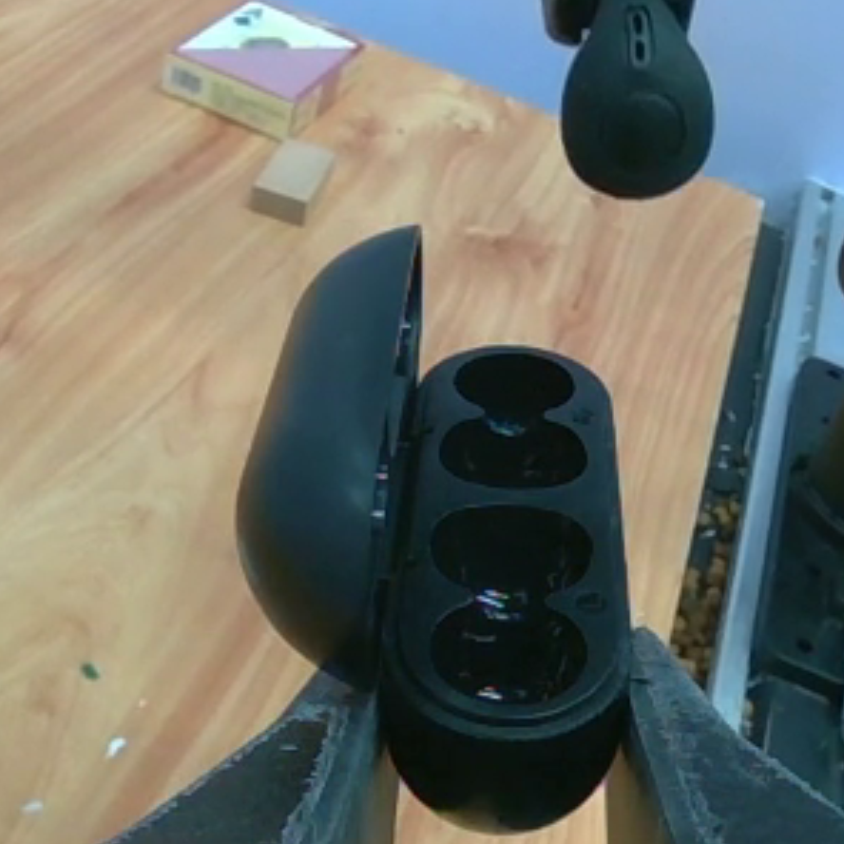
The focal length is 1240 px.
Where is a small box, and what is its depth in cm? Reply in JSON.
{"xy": [260, 67], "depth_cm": 58.1}
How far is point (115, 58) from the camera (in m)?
0.586
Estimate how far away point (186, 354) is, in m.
0.443
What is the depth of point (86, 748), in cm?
31.7
